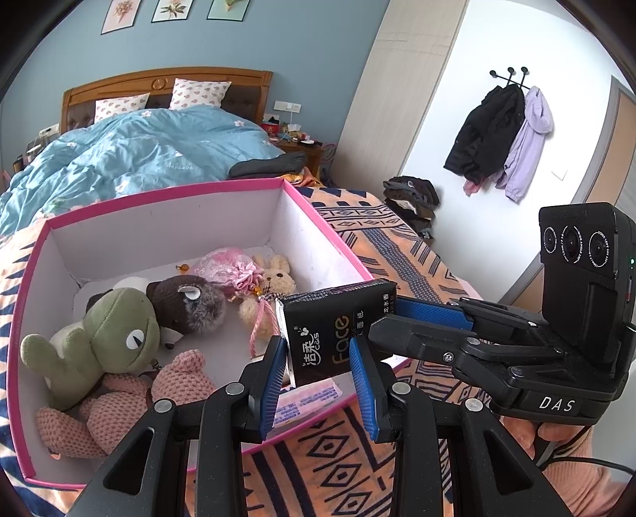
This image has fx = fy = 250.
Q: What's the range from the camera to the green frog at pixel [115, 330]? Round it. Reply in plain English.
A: I'd estimate 12 cm.
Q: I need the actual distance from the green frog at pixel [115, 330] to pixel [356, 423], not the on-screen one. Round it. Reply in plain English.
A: About 22 cm.
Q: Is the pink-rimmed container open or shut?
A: Open
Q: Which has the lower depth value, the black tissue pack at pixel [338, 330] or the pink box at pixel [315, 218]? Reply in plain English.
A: the black tissue pack
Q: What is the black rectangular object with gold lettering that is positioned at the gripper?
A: A black packet, apparently of tissues
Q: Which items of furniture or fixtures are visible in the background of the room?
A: A bed, a bedside table and a wall-mounted coat rack
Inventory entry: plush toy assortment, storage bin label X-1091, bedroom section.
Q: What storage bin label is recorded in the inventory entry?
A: X-1091
